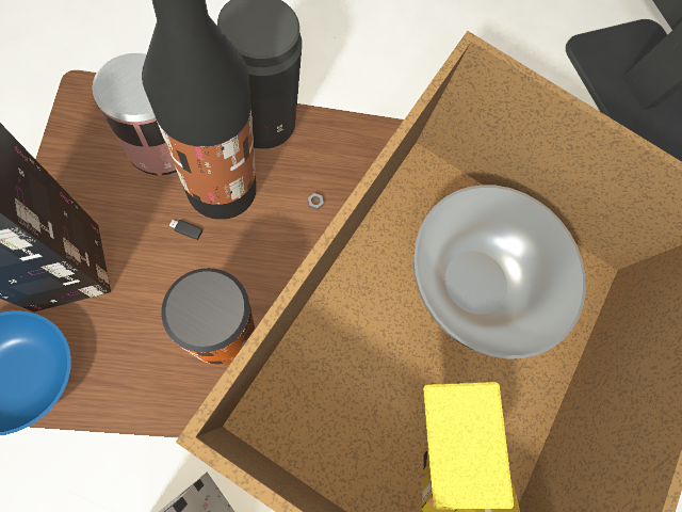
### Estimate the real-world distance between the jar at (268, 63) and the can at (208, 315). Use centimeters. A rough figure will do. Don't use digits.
twenty-two centimetres

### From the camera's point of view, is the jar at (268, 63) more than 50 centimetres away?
no

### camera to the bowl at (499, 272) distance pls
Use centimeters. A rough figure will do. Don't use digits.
fifty-three centimetres

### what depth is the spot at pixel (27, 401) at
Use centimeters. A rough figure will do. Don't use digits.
forty-two centimetres

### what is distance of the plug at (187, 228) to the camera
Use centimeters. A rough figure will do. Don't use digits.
forty-nine centimetres

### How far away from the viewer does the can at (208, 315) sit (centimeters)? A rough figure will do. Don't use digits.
thirty-five centimetres

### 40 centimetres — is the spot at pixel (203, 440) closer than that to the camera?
yes

